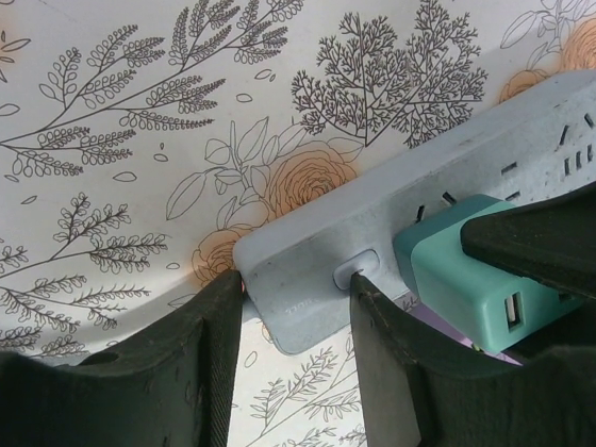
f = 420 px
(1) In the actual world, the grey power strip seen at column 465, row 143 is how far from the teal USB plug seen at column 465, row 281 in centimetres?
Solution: approximately 6.4 cm
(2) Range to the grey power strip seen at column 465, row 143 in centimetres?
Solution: approximately 15.8 cm
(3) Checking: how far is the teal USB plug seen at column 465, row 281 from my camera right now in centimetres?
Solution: approximately 11.7 cm
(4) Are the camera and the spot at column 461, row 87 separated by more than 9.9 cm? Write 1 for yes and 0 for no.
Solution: 1
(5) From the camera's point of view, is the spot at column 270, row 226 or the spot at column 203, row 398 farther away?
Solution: the spot at column 270, row 226
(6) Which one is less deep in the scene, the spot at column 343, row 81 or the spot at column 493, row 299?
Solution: the spot at column 493, row 299
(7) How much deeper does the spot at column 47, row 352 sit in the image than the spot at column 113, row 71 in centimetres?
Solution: approximately 2.1 cm
